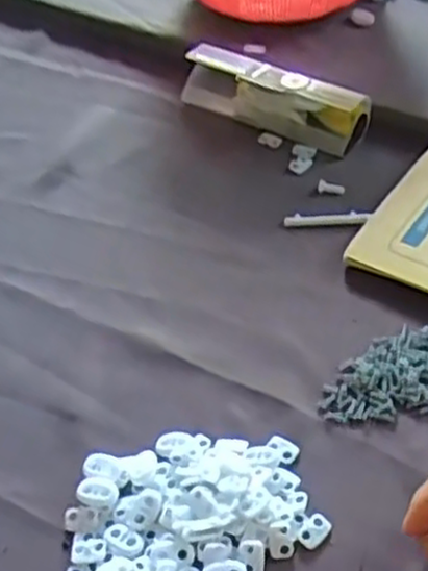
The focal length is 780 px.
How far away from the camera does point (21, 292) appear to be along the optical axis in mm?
553

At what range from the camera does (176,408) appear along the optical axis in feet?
1.52

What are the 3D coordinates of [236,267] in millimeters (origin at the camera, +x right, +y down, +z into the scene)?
(17, -11, 556)

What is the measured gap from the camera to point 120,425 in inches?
18.19

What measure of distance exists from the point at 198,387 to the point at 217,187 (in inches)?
7.53

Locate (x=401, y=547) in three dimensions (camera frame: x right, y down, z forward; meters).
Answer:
(0.097, 0.135, 0.385)

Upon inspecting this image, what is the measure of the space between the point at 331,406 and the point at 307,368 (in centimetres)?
3.3

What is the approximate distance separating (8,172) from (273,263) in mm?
233

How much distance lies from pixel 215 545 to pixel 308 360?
14.2 centimetres

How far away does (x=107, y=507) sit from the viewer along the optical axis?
1.371ft

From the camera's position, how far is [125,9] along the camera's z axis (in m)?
0.80

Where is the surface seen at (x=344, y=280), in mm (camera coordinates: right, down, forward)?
(89, -3, 532)

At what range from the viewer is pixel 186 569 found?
384mm

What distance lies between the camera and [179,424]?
455 mm

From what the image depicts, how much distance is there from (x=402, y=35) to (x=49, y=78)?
32.1 cm

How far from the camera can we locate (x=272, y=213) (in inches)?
23.07

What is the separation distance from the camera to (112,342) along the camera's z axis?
1.655ft

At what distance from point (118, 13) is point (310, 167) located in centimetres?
29.5
